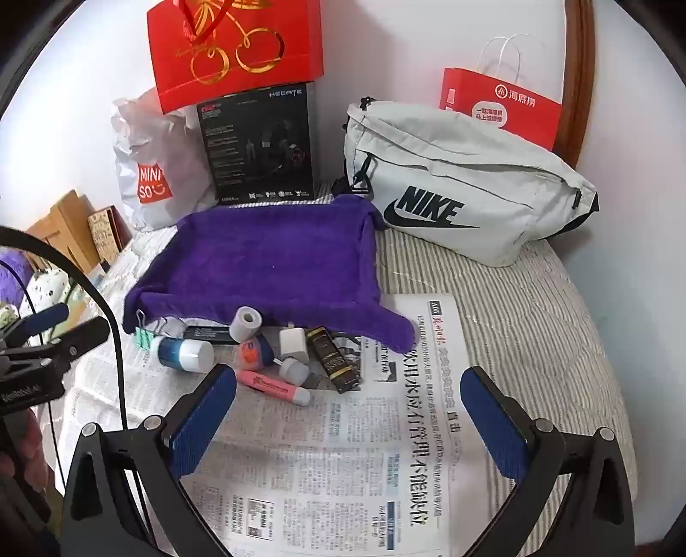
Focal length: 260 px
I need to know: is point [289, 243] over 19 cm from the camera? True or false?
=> true
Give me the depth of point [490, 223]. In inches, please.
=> 12.2 in
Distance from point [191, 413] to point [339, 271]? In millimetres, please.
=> 292 mm
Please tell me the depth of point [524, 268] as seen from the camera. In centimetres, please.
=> 36.4 cm
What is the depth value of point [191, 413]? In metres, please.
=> 0.067 m
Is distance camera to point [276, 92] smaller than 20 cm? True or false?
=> false
